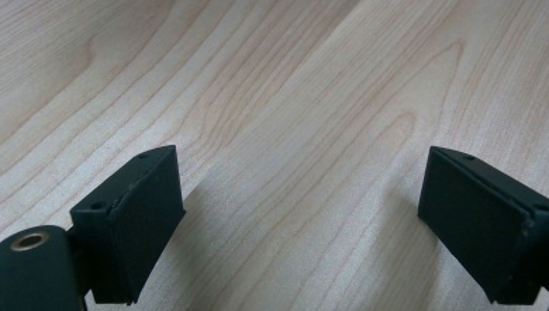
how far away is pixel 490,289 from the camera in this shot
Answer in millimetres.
Somewhere near 62 mm.
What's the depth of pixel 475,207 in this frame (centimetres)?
Somewhere near 6.5 cm.
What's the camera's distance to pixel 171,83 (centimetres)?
Pixel 171,83 sits about 12.5 cm away.
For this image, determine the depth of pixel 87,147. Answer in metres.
It's 0.112 m away.
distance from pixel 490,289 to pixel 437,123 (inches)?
Around 2.7 in.
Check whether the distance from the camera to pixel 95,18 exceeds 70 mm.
Yes.
